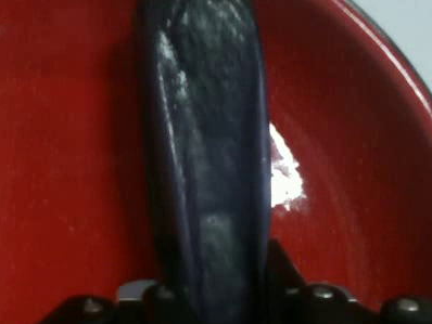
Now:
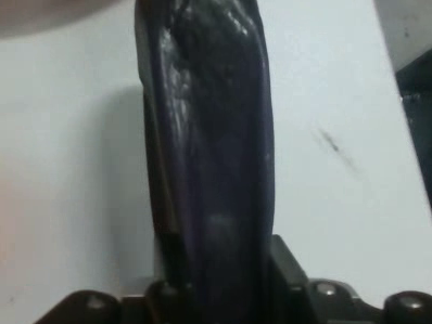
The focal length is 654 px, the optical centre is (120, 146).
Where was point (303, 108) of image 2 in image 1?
out of view
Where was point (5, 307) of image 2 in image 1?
out of view
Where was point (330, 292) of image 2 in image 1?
on the gripper
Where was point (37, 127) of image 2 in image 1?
out of view
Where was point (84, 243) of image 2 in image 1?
out of view
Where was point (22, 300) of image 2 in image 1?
out of view
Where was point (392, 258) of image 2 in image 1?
out of view
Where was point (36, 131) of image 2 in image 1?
out of view
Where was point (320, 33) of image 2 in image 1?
out of view
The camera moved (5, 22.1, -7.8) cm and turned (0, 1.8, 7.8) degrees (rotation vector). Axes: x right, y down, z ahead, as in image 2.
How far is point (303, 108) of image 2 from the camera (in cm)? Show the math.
Match in image 1: out of view, so can't triangulate
Depth ≈ 27.7 cm
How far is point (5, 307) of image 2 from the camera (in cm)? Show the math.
Match in image 1: out of view, so can't triangulate
Depth ≈ 25.3 cm
